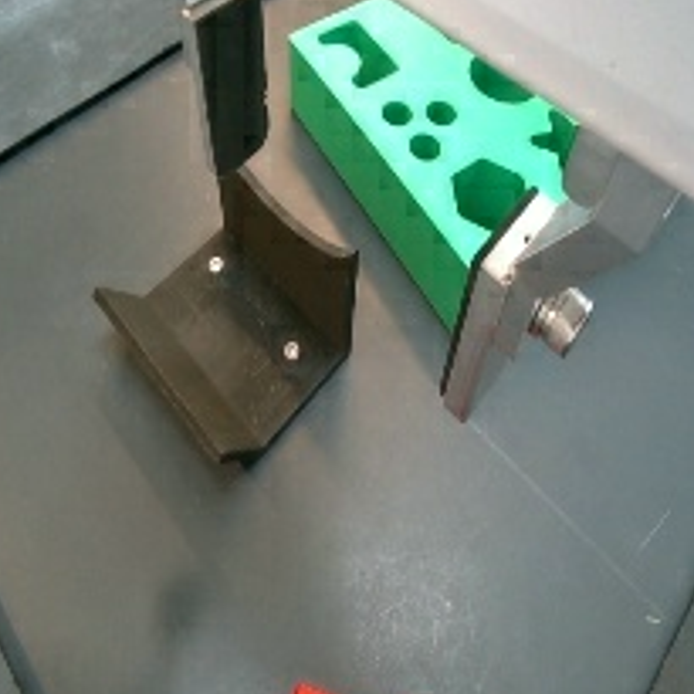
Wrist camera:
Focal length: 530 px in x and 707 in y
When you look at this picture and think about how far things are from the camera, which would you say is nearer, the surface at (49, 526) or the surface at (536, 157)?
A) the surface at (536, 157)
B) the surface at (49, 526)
B
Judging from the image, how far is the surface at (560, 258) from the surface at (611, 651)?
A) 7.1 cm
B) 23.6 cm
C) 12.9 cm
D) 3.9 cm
B
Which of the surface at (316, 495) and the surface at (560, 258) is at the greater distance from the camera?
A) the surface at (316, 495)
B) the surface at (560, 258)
A
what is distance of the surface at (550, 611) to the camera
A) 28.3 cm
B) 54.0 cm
A
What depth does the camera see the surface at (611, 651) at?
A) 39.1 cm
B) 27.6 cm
B
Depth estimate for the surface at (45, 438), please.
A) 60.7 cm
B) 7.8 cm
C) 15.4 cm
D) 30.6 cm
D
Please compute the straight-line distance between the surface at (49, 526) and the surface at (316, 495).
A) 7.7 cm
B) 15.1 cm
B
